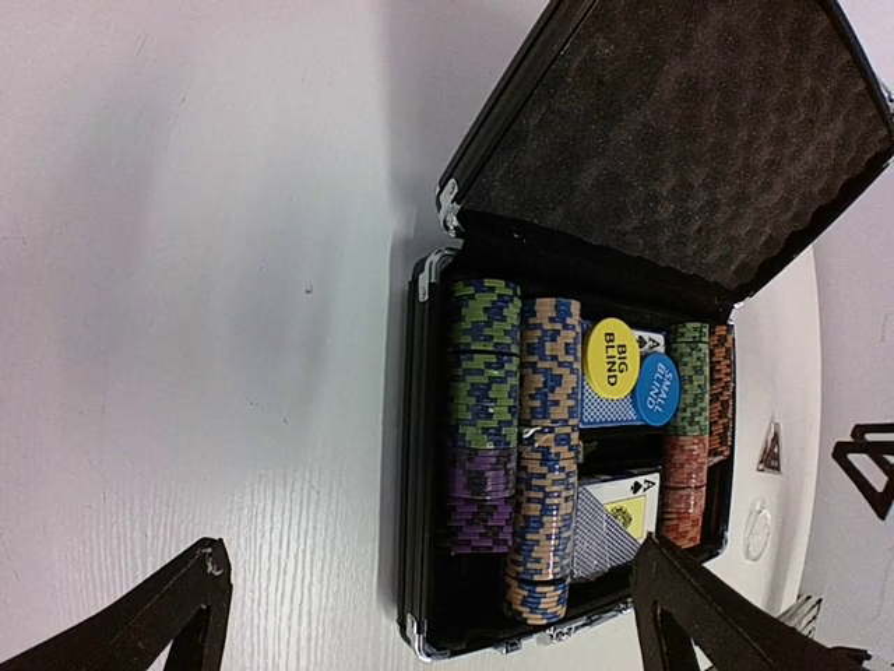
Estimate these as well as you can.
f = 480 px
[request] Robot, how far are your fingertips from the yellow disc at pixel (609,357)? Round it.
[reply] Roughly 0.22 m.
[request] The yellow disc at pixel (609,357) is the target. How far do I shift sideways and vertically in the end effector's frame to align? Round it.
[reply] Right by 0.11 m / down by 0.05 m.
